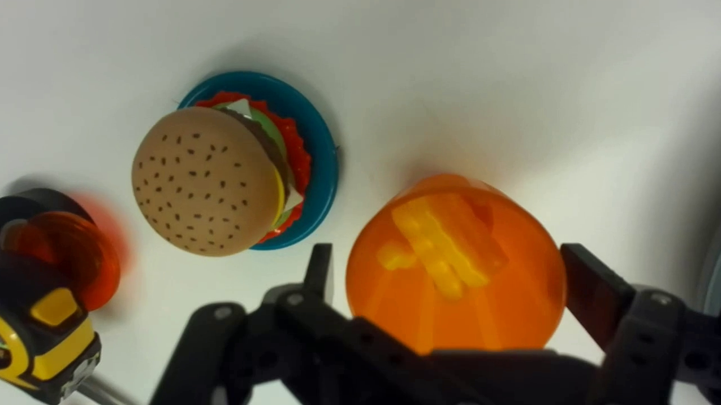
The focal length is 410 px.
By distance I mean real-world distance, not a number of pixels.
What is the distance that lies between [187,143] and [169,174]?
0.048 ft

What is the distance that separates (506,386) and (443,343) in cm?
8.9

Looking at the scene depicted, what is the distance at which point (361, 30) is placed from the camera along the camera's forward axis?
0.20 m

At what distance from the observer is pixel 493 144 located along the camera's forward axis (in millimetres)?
210

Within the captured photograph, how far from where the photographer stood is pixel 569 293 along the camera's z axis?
0.486 ft

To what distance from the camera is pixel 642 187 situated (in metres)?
0.20

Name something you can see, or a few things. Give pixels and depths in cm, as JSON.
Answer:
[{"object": "toy burger", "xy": [207, 180], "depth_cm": 16.8}, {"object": "tape measure", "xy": [49, 332], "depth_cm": 22.4}, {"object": "orange cup", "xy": [457, 316], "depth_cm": 18.2}]

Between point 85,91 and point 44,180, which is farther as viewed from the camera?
point 44,180

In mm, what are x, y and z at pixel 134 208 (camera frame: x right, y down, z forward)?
(-139, 4, 256)

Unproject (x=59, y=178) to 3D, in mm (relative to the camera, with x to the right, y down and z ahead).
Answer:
(-186, -15, 258)

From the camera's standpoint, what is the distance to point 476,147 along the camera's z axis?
21.1cm

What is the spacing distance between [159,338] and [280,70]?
202 millimetres

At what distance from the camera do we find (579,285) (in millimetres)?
141

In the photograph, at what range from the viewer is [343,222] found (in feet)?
0.77

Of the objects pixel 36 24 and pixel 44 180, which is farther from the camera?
pixel 44 180

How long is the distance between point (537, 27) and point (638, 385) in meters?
0.17

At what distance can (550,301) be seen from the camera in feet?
0.50

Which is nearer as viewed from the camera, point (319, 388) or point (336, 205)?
point (319, 388)
